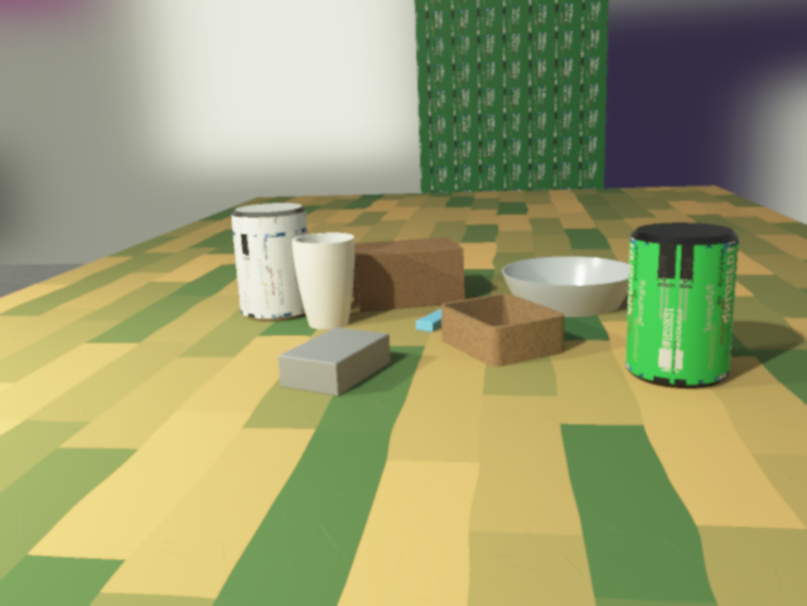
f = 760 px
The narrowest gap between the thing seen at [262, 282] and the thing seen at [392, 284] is 4.7 cm.
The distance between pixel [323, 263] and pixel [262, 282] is 8.0 cm.
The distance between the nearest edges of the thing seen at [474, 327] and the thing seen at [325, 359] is 6.4 cm.
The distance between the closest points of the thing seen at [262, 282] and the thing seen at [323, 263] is 0.9 cm.
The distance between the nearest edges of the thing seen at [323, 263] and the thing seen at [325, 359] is 7.7 cm.
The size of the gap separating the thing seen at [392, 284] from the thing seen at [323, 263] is 2.0 cm.
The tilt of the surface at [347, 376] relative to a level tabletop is 90°.
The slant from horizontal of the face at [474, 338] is 90°.
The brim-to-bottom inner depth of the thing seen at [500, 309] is 2.9 cm.
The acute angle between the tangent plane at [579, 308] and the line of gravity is 27°.
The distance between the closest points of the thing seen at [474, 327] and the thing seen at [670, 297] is 5.7 cm.
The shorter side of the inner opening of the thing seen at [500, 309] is 6.6 cm.
